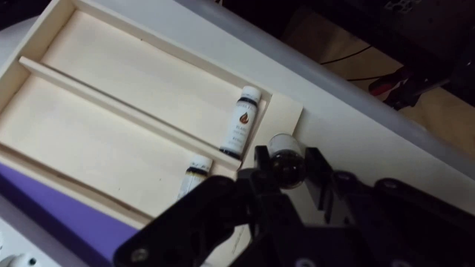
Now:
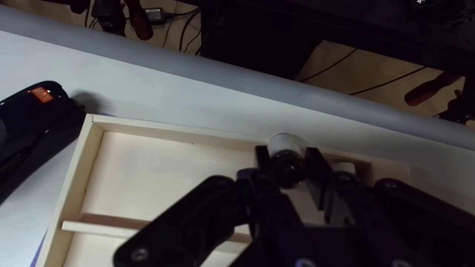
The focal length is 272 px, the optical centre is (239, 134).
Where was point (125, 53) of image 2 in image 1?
out of view
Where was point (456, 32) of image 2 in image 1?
[397, 16]
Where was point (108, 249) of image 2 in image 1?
[52, 94]
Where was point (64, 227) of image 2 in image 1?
[21, 60]
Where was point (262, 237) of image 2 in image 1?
on the gripper
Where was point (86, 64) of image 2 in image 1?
out of view
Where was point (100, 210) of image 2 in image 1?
[56, 65]
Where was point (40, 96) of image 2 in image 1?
out of view
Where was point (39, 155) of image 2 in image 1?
[20, 10]
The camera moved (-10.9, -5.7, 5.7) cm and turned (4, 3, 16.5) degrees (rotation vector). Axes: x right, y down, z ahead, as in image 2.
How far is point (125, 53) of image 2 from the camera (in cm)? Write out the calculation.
Match in image 1: out of view, so can't triangulate
Depth by eye ~ 28.1 cm
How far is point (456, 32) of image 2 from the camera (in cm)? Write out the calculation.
Match in image 1: (397, 16)
Lens distortion: small
Without the rotation = (397, 16) rotated by (-4, -3, -16.5) degrees = (339, 5)
Disparity in x = 339 - 456 = -117 px
Pixels from centre = 339 - 239 = 100 px
Depth = (focal length * move right - pixels from centre * move ahead) / disparity = (272 * (-10.9) - 100 * 5.7) / (-117) = (-2964.8 - 570) / (-117) = -3534.8 / (-117) = 30.2 cm
